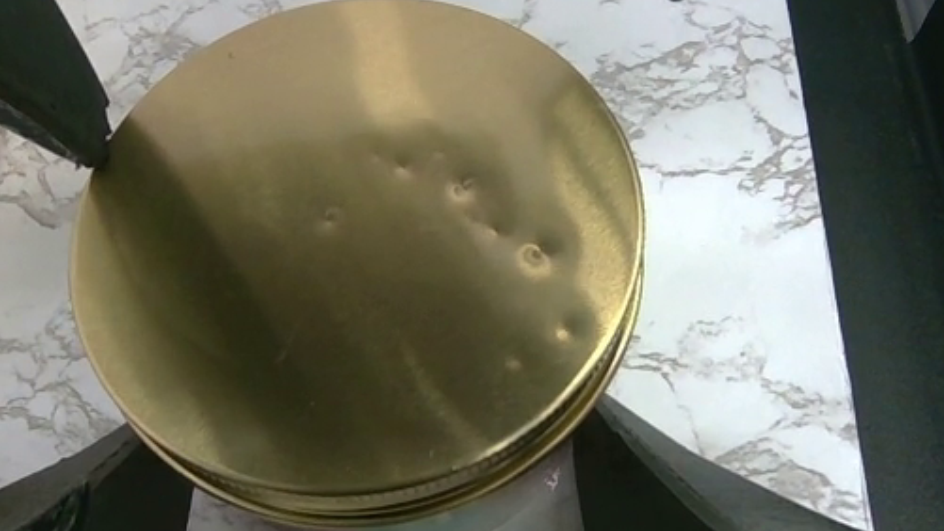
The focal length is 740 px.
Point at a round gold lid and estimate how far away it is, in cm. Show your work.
Position in the image: (360, 228)
Edge pixels: (74, 248), (641, 248)
Size in the image = 641 - 74 = 567 px
Real size ≈ 7.7 cm
Distance = focal length × real size / size in the image = 740 × 7.7 / 567 = 10.0 cm
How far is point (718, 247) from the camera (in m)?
0.17
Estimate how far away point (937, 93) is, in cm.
19.0
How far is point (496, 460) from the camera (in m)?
0.09
